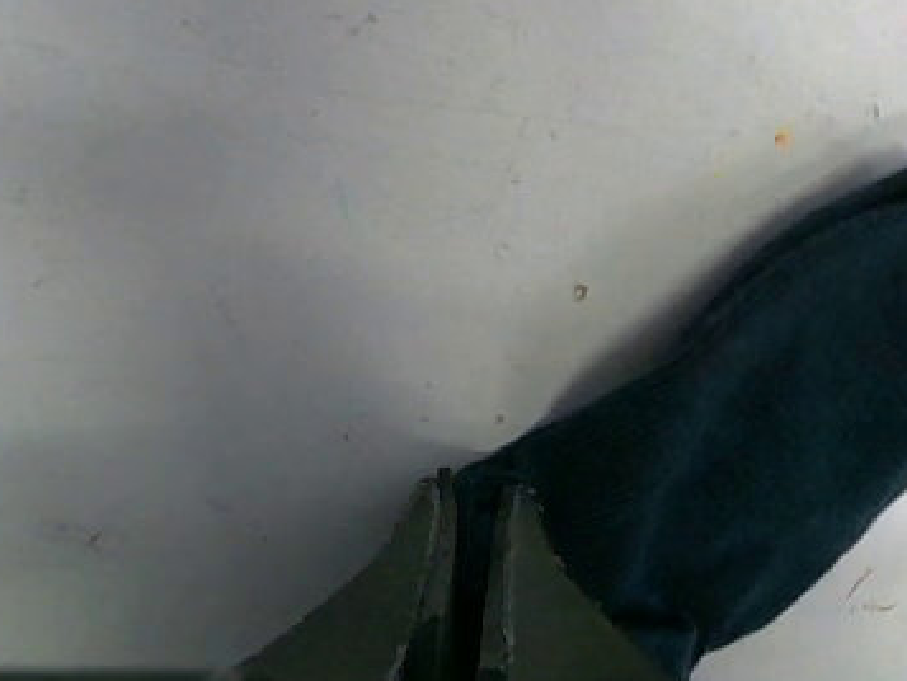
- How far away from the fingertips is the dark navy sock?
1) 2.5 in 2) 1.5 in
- 1) 2.5 in
